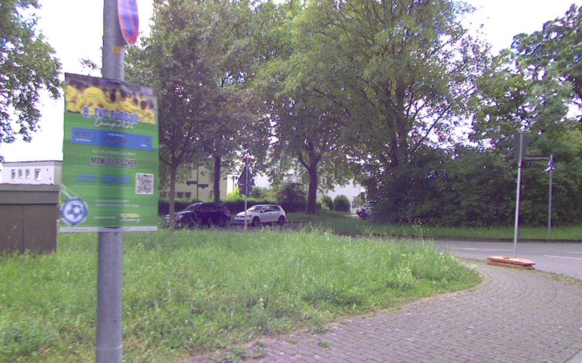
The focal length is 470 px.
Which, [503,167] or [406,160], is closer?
[503,167]

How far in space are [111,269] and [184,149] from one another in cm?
760

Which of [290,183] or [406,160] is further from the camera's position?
[290,183]

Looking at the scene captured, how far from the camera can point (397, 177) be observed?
27.3 m

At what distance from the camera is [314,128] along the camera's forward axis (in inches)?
1200

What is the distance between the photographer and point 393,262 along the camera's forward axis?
8.41 m

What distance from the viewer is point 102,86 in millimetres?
3041

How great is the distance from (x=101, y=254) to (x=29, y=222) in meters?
22.1

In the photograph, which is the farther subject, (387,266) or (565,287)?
(565,287)

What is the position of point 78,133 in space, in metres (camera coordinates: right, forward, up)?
(-1.39, 2.95, 0.30)

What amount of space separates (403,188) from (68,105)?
25944 millimetres

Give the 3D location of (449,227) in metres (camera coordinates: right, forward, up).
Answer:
(7.02, 22.51, -2.00)

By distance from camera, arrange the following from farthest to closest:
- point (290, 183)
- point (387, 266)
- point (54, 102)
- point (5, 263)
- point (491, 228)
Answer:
point (290, 183)
point (54, 102)
point (491, 228)
point (387, 266)
point (5, 263)

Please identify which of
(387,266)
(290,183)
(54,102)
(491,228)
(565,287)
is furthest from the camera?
(290,183)

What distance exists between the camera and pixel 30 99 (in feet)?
75.0

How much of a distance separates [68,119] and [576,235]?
2150cm

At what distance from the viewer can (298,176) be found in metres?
61.9

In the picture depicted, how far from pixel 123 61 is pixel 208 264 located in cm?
388

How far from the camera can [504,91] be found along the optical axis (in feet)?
104

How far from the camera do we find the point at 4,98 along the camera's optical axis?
2172cm

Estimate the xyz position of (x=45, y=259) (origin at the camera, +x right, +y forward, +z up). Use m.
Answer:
(-3.86, 6.99, -1.18)

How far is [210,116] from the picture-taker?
1351cm

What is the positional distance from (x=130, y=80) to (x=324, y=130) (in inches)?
959
